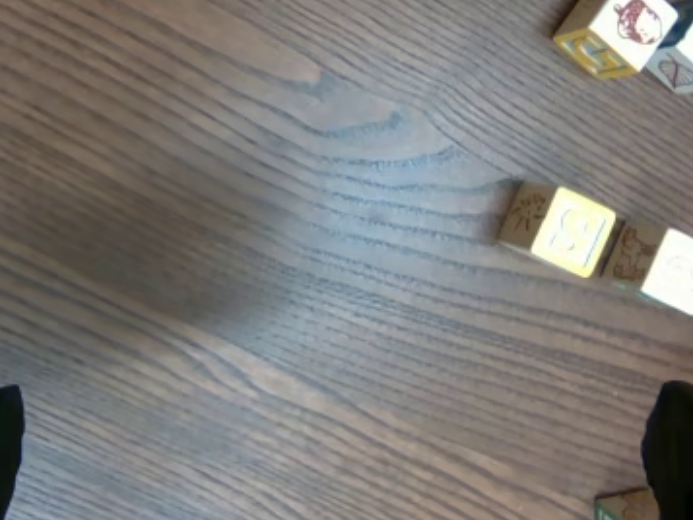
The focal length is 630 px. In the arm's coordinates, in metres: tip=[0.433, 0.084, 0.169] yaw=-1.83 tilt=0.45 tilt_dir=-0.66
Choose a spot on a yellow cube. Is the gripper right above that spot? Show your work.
Yellow cube: pixel (560, 227)
Spot straight below the gripper: (231, 254)
Error right in the image ≈ 0.134 m
Error up in the image ≈ 0.013 m
Image right, in the arm's axes = (cos(yaw), sin(yaw)) = (cos(-1.83), sin(-1.83)) = (-0.256, -0.967)
Image up, in the arm's axes = (-sin(yaw), cos(yaw)) = (0.967, -0.256)
Move = error right × image right + error up × image up = 0.134 × (-0.256, -0.967) + 0.013 × (0.967, -0.256) = (-0.022, -0.133) m
New position = tip + move = (0.433, 0.084) + (-0.022, -0.133) = (0.411, -0.049) m
Distance to move = √((-0.022)² + (-0.133)²) = 0.135 m
Lined up (within 0.02 m)? 0.135 ≥ 0.02, so no
